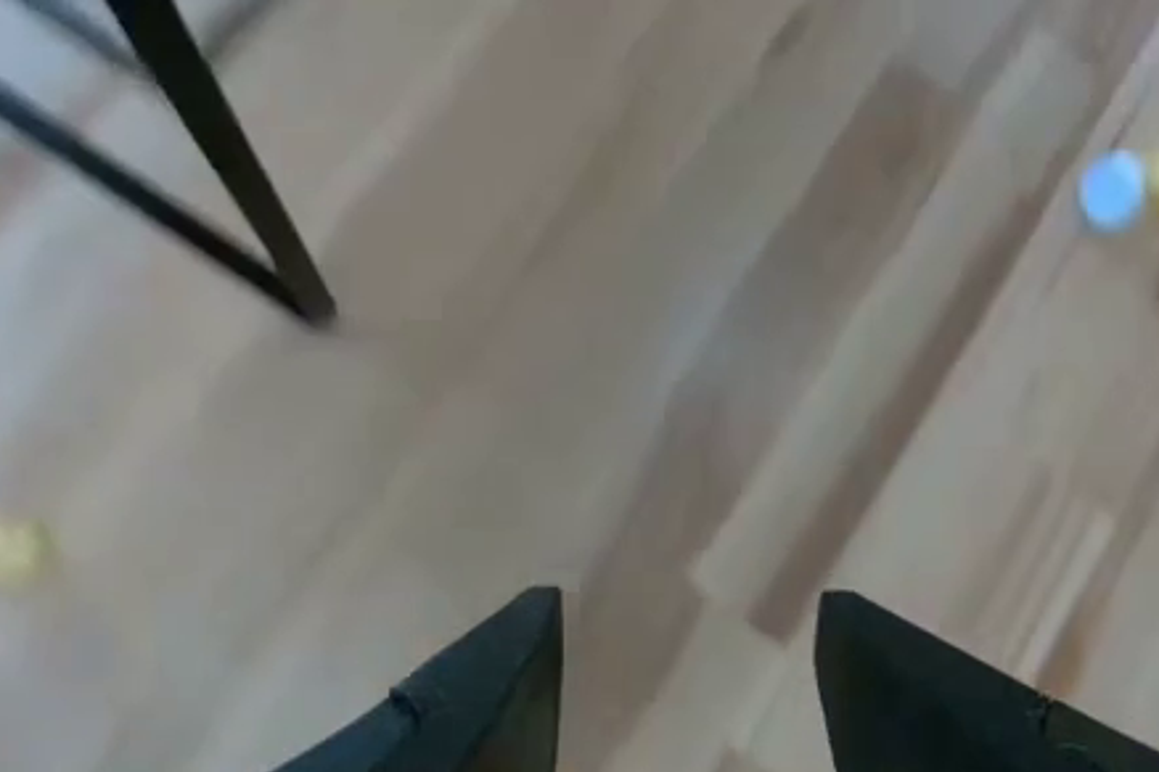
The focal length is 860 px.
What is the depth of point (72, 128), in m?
0.294
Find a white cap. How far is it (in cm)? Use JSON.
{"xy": [1112, 181], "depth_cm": 33.5}
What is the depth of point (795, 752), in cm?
30.0
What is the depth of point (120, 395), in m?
0.284
